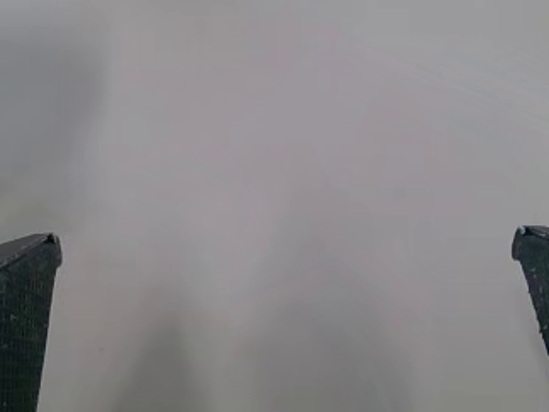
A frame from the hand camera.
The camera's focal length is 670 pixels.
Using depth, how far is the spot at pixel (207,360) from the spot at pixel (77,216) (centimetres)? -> Somewhere around 4.8 centimetres.
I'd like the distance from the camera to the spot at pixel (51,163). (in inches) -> Roughly 6.2 inches.
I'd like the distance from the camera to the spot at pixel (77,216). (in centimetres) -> That's 14.8 centimetres.
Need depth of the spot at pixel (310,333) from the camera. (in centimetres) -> Its depth is about 13.3 centimetres.
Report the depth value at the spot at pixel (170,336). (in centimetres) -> That's 12.9 centimetres.
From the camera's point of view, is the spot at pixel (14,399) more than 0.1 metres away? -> No.
